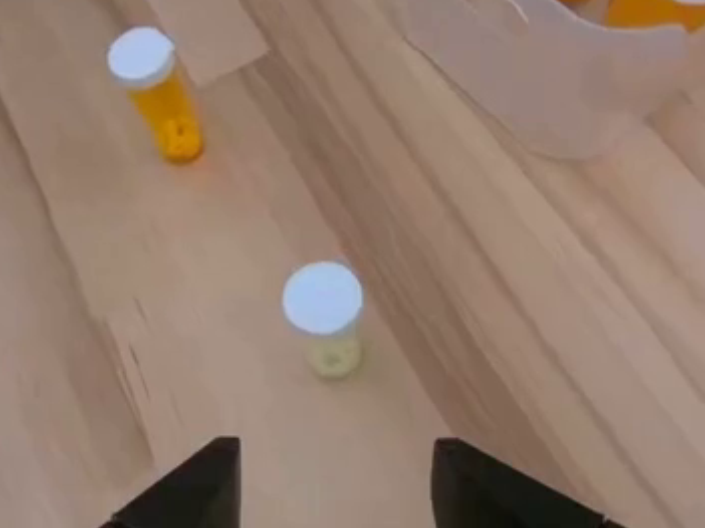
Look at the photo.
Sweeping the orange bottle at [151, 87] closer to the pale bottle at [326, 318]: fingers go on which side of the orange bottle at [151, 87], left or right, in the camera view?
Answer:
left
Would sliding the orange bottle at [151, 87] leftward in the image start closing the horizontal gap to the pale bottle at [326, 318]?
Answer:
no
